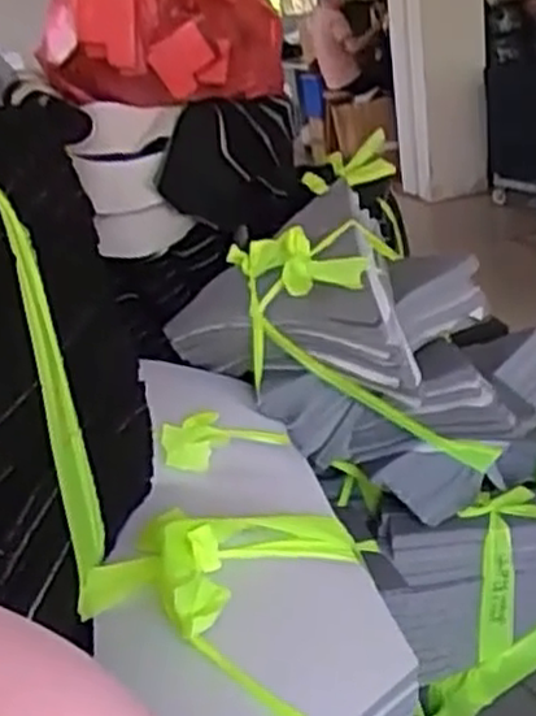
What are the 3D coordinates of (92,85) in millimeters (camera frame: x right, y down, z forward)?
(-253, -394, 1428)

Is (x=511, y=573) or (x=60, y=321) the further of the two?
(x=511, y=573)

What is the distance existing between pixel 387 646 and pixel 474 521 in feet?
1.72

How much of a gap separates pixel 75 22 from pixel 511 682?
3.683 feet

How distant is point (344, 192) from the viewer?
135.3cm

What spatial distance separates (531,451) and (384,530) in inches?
11.26

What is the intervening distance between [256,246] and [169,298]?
0.30 metres

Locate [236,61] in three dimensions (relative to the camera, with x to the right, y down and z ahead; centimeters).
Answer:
(-4.0, -43.4, 142.5)

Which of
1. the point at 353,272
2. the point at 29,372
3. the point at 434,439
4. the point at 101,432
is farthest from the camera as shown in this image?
the point at 434,439

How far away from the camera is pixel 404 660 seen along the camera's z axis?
69.7 centimetres

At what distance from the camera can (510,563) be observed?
117.9 cm

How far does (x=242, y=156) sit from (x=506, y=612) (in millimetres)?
805

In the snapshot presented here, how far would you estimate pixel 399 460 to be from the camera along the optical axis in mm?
1252

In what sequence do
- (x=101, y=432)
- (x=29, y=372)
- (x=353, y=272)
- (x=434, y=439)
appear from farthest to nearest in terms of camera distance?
(x=434, y=439), (x=353, y=272), (x=101, y=432), (x=29, y=372)

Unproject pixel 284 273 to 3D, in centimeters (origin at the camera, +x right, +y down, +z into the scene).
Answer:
(2.4, -10.1, 113.2)

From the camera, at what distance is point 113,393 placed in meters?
0.85

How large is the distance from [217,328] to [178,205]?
30.6 centimetres

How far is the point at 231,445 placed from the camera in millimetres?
1084

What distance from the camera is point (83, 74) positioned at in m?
1.43

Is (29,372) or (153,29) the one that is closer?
(29,372)

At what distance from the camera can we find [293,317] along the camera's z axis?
44.09 inches

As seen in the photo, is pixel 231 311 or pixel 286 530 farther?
pixel 231 311

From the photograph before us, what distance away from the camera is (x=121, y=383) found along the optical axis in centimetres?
88.7
